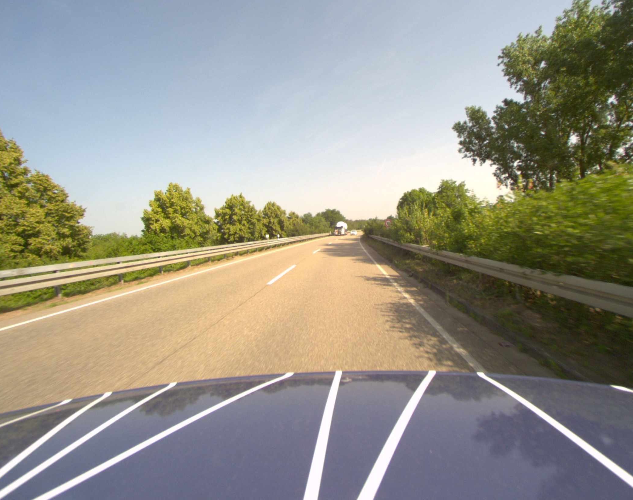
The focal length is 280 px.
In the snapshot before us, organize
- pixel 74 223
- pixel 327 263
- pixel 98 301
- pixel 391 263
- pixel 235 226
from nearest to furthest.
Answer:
pixel 98 301 < pixel 391 263 < pixel 327 263 < pixel 74 223 < pixel 235 226

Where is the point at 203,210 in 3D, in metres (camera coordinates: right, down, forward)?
(-13.42, -4.89, 34.46)

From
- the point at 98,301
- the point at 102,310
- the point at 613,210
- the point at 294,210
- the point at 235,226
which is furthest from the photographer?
the point at 294,210

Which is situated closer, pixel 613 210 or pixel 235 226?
pixel 613 210

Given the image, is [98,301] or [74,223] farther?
[74,223]

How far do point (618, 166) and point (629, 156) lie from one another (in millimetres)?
1078

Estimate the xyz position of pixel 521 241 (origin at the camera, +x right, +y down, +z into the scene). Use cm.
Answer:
(284, -11, 358)

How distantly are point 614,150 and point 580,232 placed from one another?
30.2m

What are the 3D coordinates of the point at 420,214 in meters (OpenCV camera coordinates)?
(4.36, -1.49, 11.03)

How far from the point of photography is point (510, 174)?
31.8 meters

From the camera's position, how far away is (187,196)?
31.1 meters

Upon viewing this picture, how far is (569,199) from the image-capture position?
3288 millimetres

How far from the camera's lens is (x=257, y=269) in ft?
42.3

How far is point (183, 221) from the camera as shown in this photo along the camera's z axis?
28.7 meters

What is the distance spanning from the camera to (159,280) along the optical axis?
1158cm

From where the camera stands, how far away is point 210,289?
28.5 feet

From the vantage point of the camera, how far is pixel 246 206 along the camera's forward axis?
4540 cm

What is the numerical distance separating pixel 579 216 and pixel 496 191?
2302mm

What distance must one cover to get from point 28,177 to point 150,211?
10.00m

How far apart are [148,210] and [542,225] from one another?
109ft

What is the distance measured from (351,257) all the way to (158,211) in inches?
922

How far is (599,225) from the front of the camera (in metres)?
2.76
